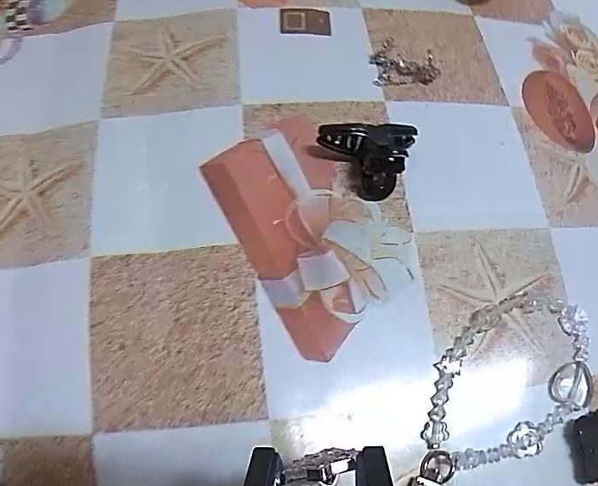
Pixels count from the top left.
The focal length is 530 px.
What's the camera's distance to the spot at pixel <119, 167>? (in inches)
8.3 in from the camera.

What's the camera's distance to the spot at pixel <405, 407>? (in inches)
7.1 in from the camera.

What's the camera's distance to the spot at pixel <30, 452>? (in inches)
6.4 in from the camera.

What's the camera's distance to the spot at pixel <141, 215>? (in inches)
8.0 in from the camera.

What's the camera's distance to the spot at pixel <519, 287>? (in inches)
8.0 in from the camera.

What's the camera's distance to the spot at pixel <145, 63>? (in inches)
9.2 in from the camera.

